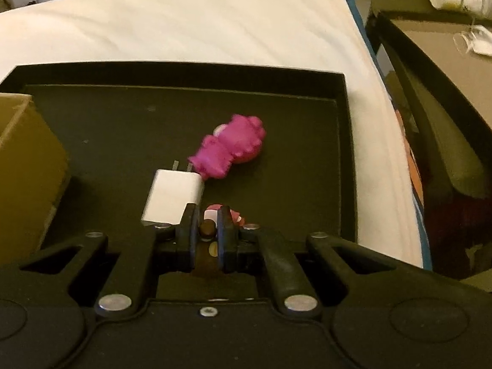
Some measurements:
closer one? the black tray / the white bed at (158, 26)
the black tray
width check, the magenta toy vs 2 inches: is it wider
Answer yes or no.
no
In this picture, how far from the camera is the magenta toy?
10 inches
Which lies at the greater depth: the open cardboard box or the white charger?
the white charger
What's the physical length of the magenta toy?
3 inches
Give me the direct distance from the magenta toy at (230, 152) to the white bed.
10 inches
